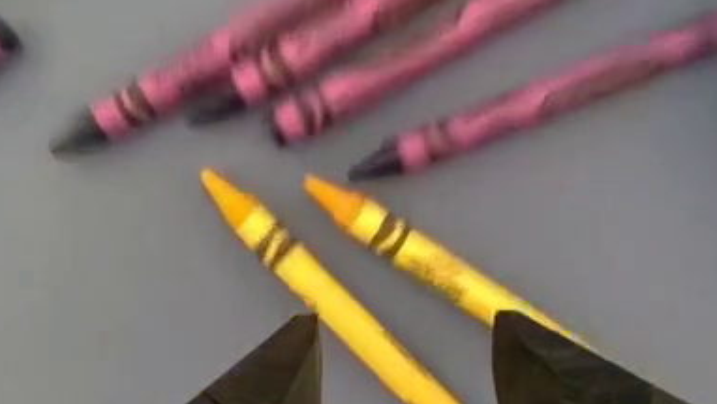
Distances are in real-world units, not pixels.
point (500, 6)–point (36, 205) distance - 4.3 inches.
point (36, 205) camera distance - 5.4 inches.
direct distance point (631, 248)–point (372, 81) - 2.7 inches.
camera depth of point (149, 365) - 5.4 inches.
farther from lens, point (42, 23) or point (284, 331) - Point (42, 23).
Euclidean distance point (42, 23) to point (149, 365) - 3.1 inches.
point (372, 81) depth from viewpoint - 5.2 inches.
